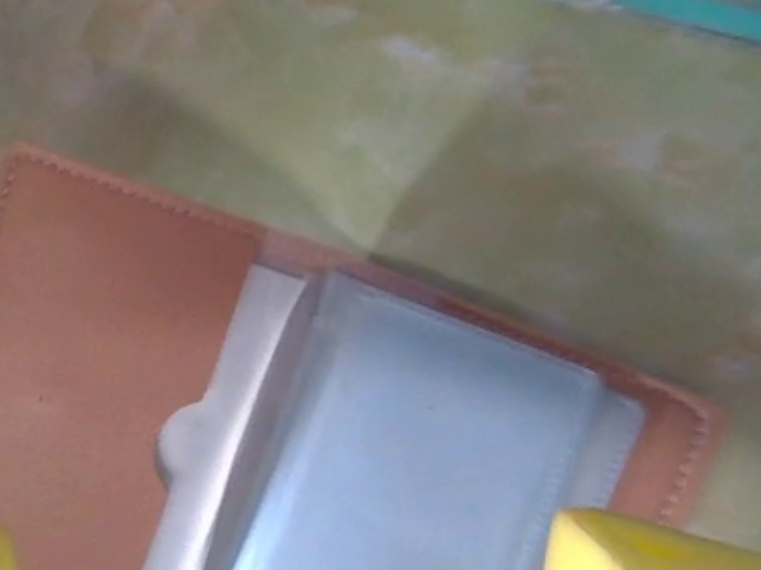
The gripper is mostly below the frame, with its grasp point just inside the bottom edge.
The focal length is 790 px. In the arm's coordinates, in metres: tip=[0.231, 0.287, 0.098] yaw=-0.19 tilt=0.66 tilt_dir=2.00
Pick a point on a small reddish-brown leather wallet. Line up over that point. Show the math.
Small reddish-brown leather wallet: at (105, 276)
Where the gripper would land: (436, 445)
Gap right in the picture: about -0.069 m
Gap up in the picture: about 0.038 m
Picture right, in the arm's axes = (cos(yaw), sin(yaw)) = (cos(-0.19), sin(-0.19)) = (0.982, -0.189)
Picture up, in the arm's axes = (-sin(yaw), cos(yaw)) = (0.189, 0.982)
Move = gap right * picture right + gap up * picture up = -0.069 * (0.982, -0.189) + 0.038 * (0.189, 0.982) = (-0.061, 0.050) m
Target = tip + move = (0.231, 0.287) + (-0.061, 0.050) = (0.170, 0.337) m
Distance to move = sqrt((-0.061)^2 + 0.050^2) = 0.079 m
Already lined up (within 0.02 m)? 0.079 >= 0.02, so no
